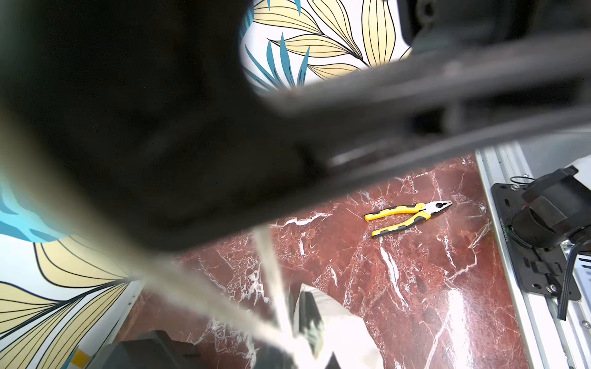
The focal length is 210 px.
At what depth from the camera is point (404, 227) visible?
42.4 centimetres

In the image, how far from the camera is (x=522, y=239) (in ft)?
1.205

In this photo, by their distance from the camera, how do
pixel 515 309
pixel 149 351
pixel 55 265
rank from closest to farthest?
pixel 149 351 < pixel 515 309 < pixel 55 265

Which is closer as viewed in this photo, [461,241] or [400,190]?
[461,241]

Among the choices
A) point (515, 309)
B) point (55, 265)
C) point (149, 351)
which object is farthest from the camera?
point (55, 265)

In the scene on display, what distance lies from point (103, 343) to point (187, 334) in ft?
0.678

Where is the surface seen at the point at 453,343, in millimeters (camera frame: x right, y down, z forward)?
(250, 235, 325)

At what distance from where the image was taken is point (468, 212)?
430mm

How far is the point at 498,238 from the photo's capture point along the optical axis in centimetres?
39.2

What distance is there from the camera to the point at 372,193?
19.52 inches

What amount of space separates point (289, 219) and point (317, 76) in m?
0.384

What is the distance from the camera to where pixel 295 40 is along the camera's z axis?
52.6 cm

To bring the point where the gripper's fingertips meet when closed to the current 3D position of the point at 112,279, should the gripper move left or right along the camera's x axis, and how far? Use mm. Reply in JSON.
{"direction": "left", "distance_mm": 396}

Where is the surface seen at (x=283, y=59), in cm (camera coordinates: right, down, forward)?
(-3.3, -32.1, 57.3)

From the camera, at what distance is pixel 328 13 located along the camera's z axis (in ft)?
1.523

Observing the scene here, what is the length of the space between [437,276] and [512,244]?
0.144 m

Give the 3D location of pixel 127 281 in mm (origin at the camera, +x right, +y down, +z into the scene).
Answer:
(-387, 213, 479)

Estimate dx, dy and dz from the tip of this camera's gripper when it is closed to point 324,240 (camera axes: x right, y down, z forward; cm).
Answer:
(6.4, 6.6, 35.9)

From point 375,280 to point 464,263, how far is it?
0.166 m

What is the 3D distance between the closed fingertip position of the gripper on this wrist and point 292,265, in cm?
36.0

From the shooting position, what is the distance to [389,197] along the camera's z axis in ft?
1.574

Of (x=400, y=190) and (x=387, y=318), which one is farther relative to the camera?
(x=400, y=190)

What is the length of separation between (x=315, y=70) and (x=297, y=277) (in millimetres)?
499

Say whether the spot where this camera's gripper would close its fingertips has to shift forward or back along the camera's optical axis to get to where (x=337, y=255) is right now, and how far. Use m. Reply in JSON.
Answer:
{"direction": "forward", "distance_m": 0.336}

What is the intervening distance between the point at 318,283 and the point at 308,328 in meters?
0.357

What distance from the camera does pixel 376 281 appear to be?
15.44 inches

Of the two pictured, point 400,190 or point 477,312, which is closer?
point 477,312
